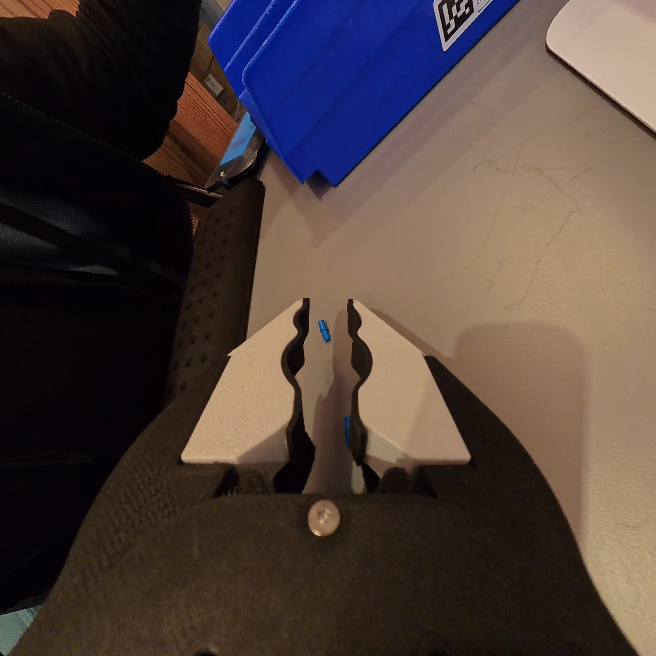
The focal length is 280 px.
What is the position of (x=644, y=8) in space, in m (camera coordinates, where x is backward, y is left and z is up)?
(-0.138, -0.159, 0.161)

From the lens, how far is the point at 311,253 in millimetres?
234

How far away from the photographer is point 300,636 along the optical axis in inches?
1.48

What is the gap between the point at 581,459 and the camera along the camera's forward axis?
3.98 inches

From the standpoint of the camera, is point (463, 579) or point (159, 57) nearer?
point (463, 579)

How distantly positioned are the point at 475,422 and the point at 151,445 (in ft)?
0.265

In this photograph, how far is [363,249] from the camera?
200 mm

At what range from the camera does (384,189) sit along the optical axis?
0.208m

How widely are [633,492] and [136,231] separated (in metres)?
0.404

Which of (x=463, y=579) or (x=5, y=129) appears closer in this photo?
(x=463, y=579)

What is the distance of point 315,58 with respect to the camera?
16.6 centimetres

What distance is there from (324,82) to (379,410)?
0.686ft

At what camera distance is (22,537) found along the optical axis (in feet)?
0.608

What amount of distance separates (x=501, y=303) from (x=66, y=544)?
34.4 cm

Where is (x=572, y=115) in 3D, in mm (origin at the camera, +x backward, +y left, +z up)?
(-145, -129, 112)

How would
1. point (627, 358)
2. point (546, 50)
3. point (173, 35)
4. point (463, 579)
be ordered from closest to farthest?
point (463, 579), point (627, 358), point (546, 50), point (173, 35)

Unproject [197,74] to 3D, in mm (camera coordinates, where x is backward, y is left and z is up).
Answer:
(-2852, 1351, 2626)

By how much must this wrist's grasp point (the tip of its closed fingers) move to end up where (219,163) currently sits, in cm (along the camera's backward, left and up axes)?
(-22.7, 15.0, 21.2)

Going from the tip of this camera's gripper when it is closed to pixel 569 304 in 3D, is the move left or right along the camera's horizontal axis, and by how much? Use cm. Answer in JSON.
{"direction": "right", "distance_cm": 10.4}

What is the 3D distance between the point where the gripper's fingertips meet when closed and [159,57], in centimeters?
42.6

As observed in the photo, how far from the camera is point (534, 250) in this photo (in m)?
0.134

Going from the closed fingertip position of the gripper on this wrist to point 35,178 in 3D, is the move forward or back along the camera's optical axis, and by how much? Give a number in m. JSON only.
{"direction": "forward", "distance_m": 0.079}

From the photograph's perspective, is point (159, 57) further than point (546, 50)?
Yes

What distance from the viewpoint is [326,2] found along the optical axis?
15.0cm

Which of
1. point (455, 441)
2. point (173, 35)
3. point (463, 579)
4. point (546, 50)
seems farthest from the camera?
point (173, 35)

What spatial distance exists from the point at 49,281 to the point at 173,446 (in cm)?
23.8

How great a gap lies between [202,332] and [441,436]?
233mm
